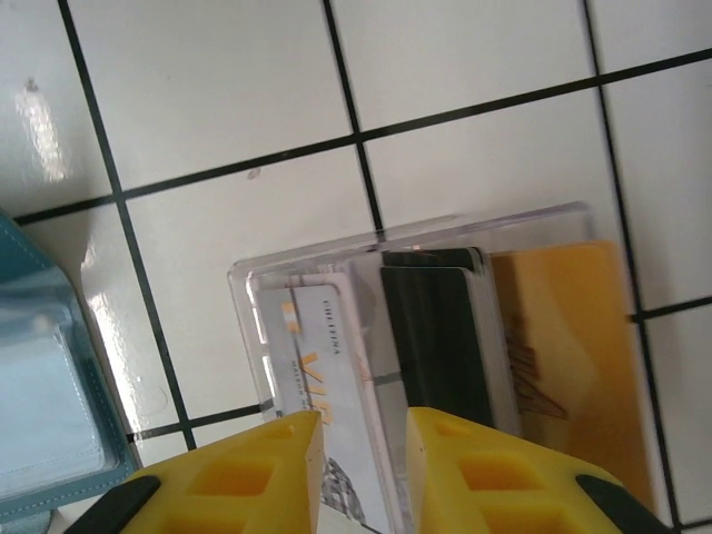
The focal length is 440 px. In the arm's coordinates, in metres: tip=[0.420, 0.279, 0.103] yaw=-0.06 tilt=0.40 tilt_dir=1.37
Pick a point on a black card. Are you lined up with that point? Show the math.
Black card: at (439, 334)
Spot straight below the gripper: (355, 374)
Offset right in the image ≈ 0.024 m
Offset up in the image ≈ 0.012 m
Image right, in the arm's axes = (cos(yaw), sin(yaw)) = (cos(-0.06), sin(-0.06)) = (0.998, -0.060)
Image up, in the arm's axes = (-sin(yaw), cos(yaw)) = (0.060, 0.998)
Move = offset right × image right + offset up × image up = 0.024 × (0.998, -0.060) + 0.012 × (0.060, 0.998) = (0.025, 0.011) m
Goal = tip + move = (0.420, 0.279) + (0.025, 0.011) = (0.445, 0.290) m
Distance to move = √(0.025² + 0.011²) = 0.027 m
Lined up (within 0.02 m)? 0.027 ≥ 0.02, so no
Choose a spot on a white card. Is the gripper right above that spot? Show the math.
White card: at (316, 356)
Spot straight below the gripper: (355, 374)
Offset right in the image ≈ -0.013 m
Offset up in the image ≈ 0.002 m
Image right, in the arm's axes = (cos(yaw), sin(yaw)) = (cos(-0.06), sin(-0.06)) = (0.998, -0.060)
Image up, in the arm's axes = (-sin(yaw), cos(yaw)) = (0.060, 0.998)
Move = offset right × image right + offset up × image up = -0.013 × (0.998, -0.060) + 0.002 × (0.060, 0.998) = (-0.013, 0.003) m
Goal = tip + move = (0.420, 0.279) + (-0.013, 0.003) = (0.407, 0.282) m
Distance to move = √((-0.013)² + 0.003²) = 0.013 m
Lined up (within 0.02 m)? 0.013 < 0.02, so yes
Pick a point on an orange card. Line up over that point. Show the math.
Orange card: at (566, 345)
Spot straight below the gripper: (355, 374)
Offset right in the image ≈ 0.060 m
Offset up in the image ≈ 0.010 m
Image right, in the arm's axes = (cos(yaw), sin(yaw)) = (cos(-0.06), sin(-0.06)) = (0.998, -0.060)
Image up, in the arm's axes = (-sin(yaw), cos(yaw)) = (0.060, 0.998)
Move = offset right × image right + offset up × image up = 0.060 × (0.998, -0.060) + 0.010 × (0.060, 0.998) = (0.060, 0.006) m
Goal = tip + move = (0.420, 0.279) + (0.060, 0.006) = (0.480, 0.285) m
Distance to move = √(0.060² + 0.006²) = 0.060 m
Already lined up (within 0.02 m)? 0.060 ≥ 0.02, so no
